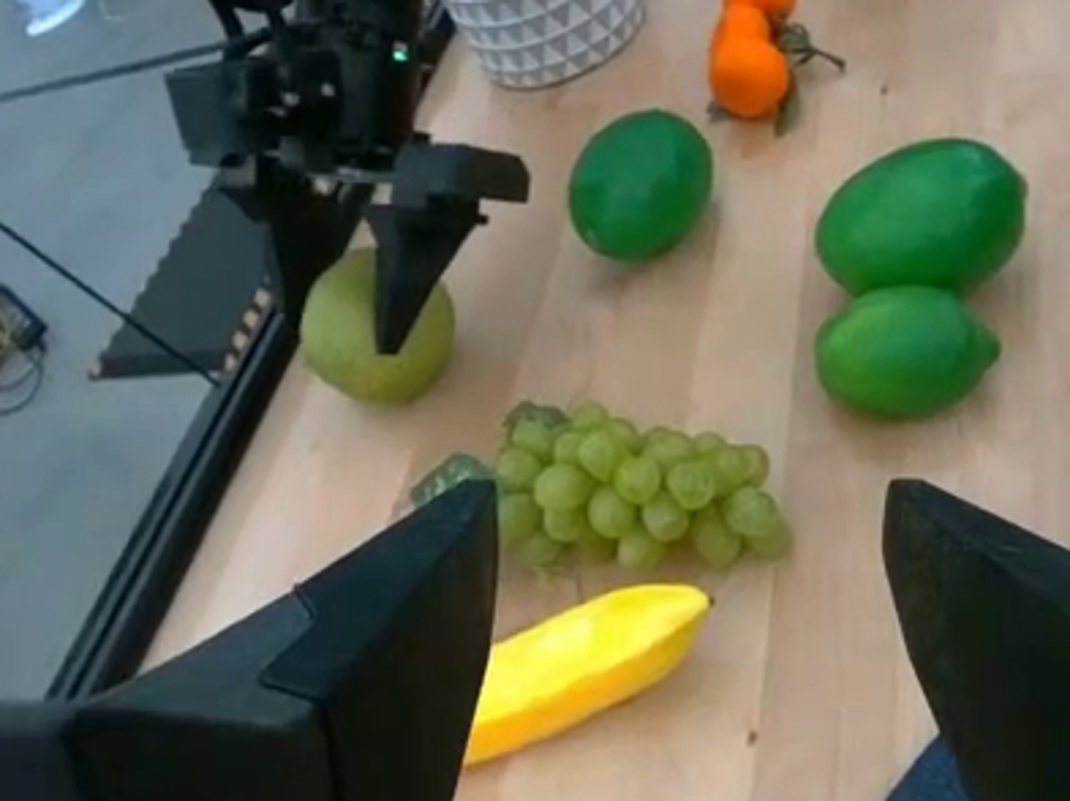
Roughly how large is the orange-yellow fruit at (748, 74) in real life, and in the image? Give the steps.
True span ≈ 4.2 cm
Edge pixels: (748, 39), (748, 118)
Span in pixels = 118 - 39 = 79 px
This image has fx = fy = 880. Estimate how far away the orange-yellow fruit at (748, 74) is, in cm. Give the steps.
Depth = focal length · true span / span in pixels = 880 · 4.2 / 79 = 46.8 cm
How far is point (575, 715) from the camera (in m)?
0.318
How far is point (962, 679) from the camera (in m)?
0.089
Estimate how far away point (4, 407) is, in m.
2.271
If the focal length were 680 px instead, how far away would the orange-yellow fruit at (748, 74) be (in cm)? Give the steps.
Depth = focal length · true span / span in pixels = 680 · 4.2 / 79 = 36.2 cm
